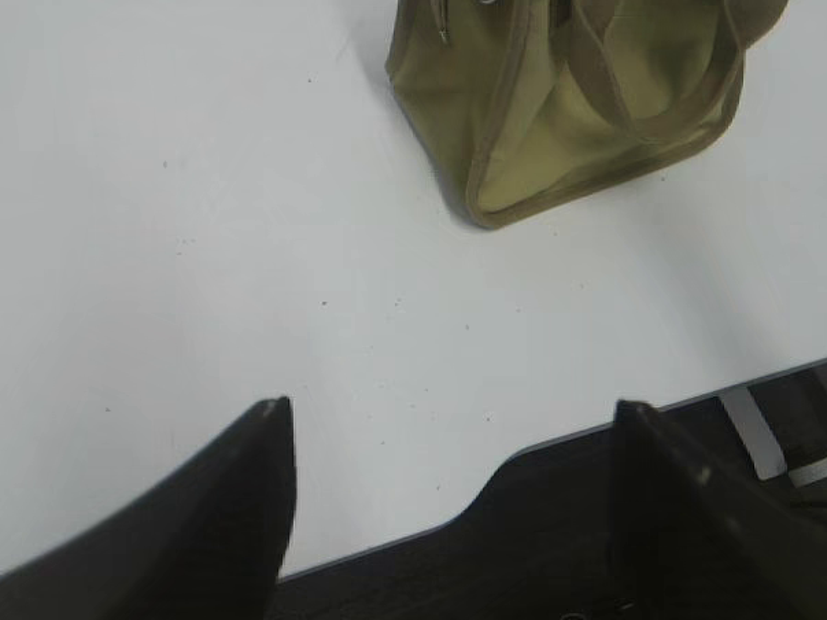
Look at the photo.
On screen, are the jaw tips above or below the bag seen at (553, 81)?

Below.

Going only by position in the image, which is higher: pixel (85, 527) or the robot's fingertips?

The robot's fingertips.

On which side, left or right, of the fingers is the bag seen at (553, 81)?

Right.

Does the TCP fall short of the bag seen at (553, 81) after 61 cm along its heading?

No.

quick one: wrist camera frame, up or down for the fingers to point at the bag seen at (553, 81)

Up.

